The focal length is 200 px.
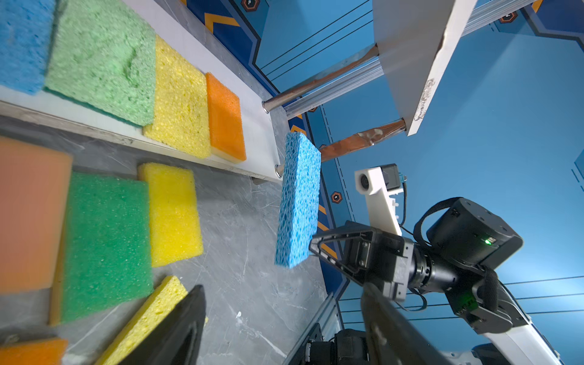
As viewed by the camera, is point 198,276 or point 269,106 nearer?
point 198,276

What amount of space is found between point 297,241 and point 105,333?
19.3 cm

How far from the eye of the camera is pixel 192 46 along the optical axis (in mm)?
315

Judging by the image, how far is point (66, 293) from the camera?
0.160 m

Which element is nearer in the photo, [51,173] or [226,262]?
[51,173]

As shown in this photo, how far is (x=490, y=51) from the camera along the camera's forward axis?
2.179 feet

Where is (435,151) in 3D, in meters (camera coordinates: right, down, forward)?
(0.515, -0.089, 0.699)

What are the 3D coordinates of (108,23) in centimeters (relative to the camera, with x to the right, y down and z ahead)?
(-15.8, -13.1, 18.4)

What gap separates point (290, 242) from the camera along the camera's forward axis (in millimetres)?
190

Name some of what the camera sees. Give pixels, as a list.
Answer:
- peach sponge [28,215]

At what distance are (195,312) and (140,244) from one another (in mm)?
178

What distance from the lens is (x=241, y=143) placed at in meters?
0.322

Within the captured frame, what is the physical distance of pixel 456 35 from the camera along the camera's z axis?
160 mm

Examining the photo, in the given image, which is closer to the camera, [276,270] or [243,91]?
[243,91]

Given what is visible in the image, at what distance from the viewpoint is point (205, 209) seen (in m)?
0.333

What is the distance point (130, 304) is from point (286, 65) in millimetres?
725

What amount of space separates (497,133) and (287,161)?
2.600 ft

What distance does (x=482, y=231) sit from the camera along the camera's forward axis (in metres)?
0.222
